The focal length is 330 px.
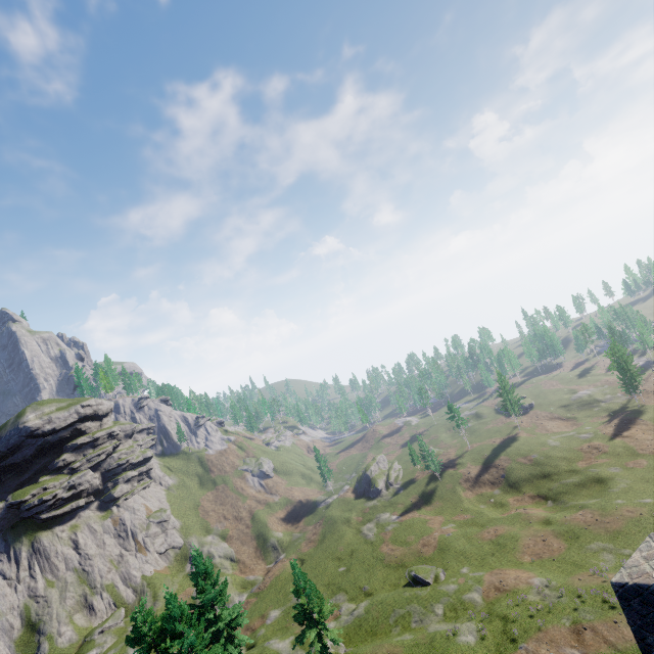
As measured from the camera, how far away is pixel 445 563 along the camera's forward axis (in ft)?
151

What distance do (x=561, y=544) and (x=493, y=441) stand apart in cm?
3737

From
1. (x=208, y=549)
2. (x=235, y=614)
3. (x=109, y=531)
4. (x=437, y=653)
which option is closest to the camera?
(x=437, y=653)

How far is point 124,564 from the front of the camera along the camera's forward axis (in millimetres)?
61625

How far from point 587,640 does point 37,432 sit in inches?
3368

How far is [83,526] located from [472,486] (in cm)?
7735

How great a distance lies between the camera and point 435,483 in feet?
231

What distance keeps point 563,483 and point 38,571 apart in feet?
298

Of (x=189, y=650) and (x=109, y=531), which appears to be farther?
(x=109, y=531)

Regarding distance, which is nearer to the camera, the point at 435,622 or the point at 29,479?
the point at 435,622

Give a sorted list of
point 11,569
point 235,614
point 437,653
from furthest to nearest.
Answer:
point 11,569, point 235,614, point 437,653

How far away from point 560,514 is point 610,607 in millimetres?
22983

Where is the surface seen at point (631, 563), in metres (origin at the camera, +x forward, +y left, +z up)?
(5.04, -4.68, -3.64)

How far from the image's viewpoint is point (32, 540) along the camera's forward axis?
57719mm

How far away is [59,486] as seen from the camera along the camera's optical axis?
2469 inches

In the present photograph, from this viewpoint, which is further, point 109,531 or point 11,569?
point 109,531

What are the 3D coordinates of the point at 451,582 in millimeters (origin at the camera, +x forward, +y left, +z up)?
(40281, -15294, -31533)

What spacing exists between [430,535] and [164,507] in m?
58.6

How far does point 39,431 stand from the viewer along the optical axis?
63.4 metres

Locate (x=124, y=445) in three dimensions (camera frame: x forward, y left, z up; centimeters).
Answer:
(7756, 4811, -2800)

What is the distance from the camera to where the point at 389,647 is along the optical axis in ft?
107

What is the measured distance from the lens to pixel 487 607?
3419 centimetres

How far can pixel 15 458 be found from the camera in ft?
207
